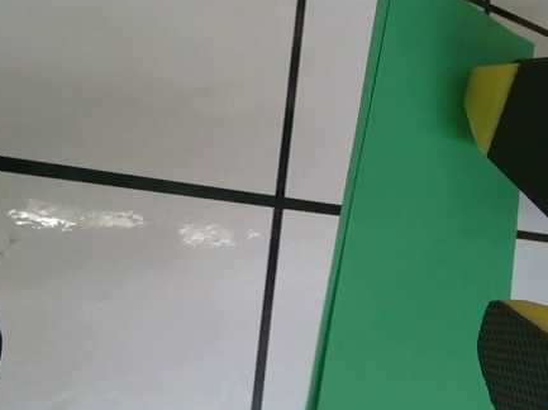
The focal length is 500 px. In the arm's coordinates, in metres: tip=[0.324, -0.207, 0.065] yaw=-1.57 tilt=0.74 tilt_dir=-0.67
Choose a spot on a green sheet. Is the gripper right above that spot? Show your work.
Green sheet: at (427, 233)
Where the gripper would land: (139, 276)
Gap right in the picture ≈ 0.118 m
Gap up in the picture ≈ 0.008 m
Picture right, in the arm's axes = (cos(yaw), sin(yaw)) = (cos(-1.57), sin(-1.57)) = (0.001, -1.000)
Picture up, in the arm's axes = (-sin(yaw), cos(yaw)) = (1.000, 0.001)
Move = gap right × picture right + gap up × picture up = 0.118 × (0.001, -1.000) + 0.008 × (1.000, 0.001) = (0.008, -0.118) m
Goal = tip + move = (0.324, -0.207) + (0.008, -0.118) = (0.332, -0.325) m
Length of the move = √(0.008² + (-0.118)²) = 0.118 m
Lined up (within 0.02 m)? 0.118 ≥ 0.02, so no
